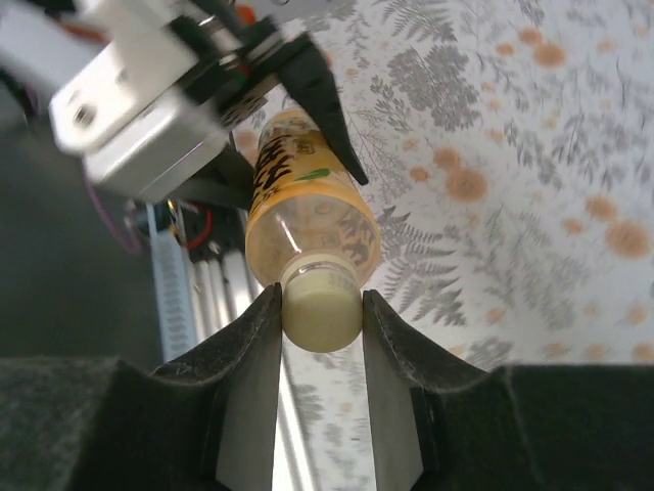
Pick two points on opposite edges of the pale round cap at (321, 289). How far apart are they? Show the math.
Physical size ≈ 3.6 cm
Edges: (320, 254), (323, 352)
Apparent size = √((323 − 320)² + (352 − 254)²) = 98 px
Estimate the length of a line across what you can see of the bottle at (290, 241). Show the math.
Physical size ≈ 5.8 cm
Edges: (249, 264), (364, 201)
Apparent size = √((364 − 249)² + (264 − 201)²) = 131 px
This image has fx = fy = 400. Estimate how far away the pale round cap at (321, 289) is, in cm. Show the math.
Depth = focal length × physical size / apparent size = 400 × 3.6 / 98 = 14.7 cm
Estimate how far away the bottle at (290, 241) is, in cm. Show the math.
Depth = focal length × physical size / apparent size = 400 × 5.8 / 131 = 17.7 cm
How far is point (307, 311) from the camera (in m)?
0.137
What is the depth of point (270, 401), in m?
0.100
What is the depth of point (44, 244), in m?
0.541
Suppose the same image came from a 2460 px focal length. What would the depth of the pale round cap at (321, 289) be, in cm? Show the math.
Depth = focal length × physical size / apparent size = 2460 × 3.6 / 98 = 90.4 cm
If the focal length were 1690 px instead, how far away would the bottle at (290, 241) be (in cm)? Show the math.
Depth = focal length × physical size / apparent size = 1690 × 5.8 / 131 = 74.8 cm
